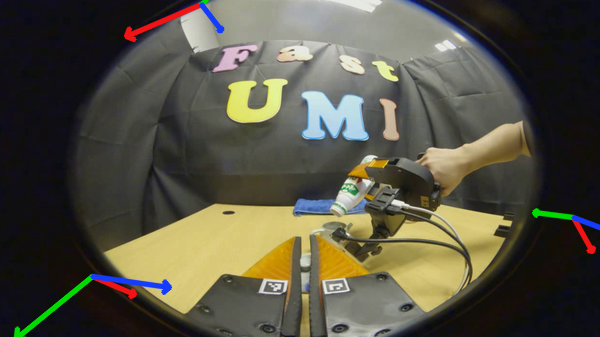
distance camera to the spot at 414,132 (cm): 87
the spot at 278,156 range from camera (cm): 79
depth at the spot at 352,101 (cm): 84
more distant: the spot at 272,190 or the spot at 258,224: spot at 272,190
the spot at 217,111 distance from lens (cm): 74
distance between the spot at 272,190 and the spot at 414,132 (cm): 109
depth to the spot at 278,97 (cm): 79
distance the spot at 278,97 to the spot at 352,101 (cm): 45
